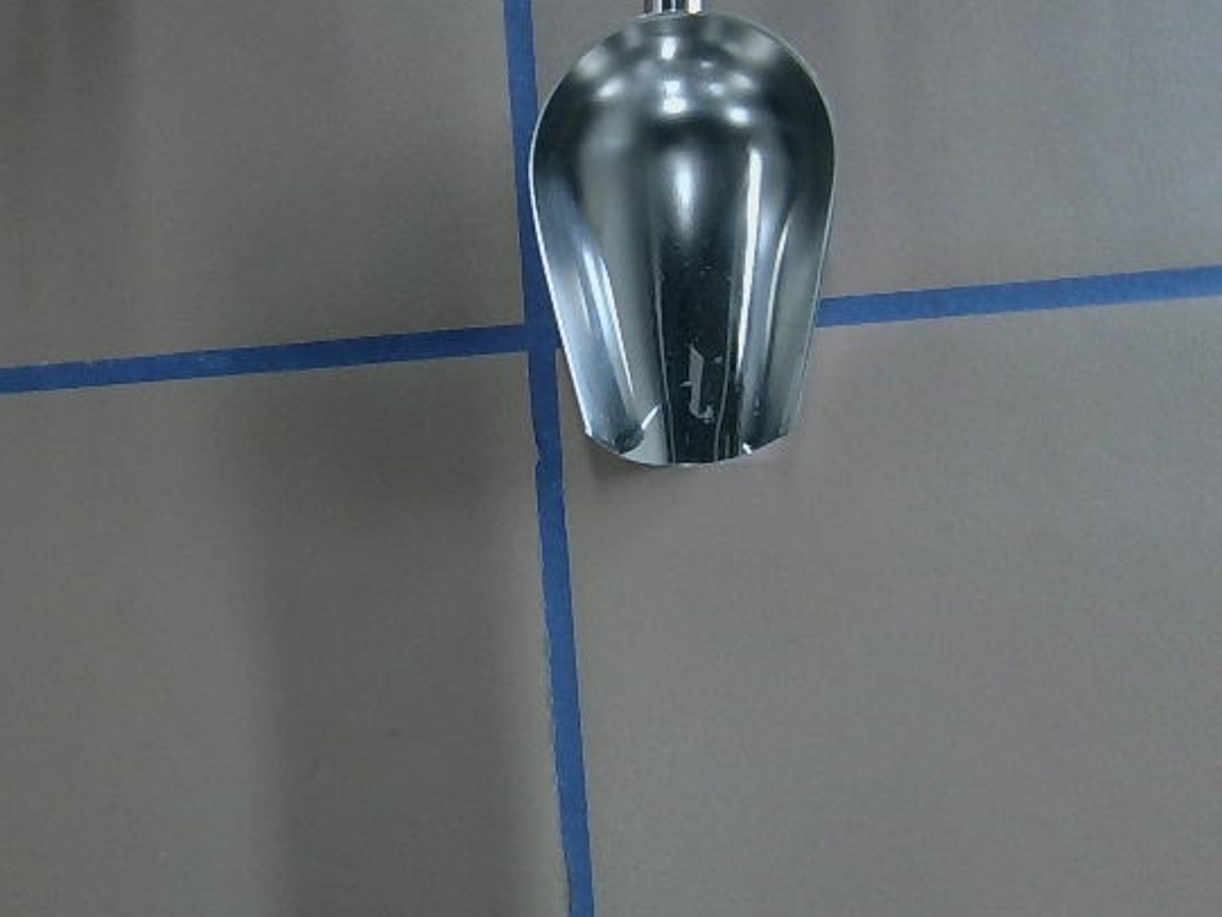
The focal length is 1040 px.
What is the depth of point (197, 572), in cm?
38.7
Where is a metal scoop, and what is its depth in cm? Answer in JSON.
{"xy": [683, 156], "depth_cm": 33.6}
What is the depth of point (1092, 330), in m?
0.354
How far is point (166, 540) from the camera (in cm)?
38.9
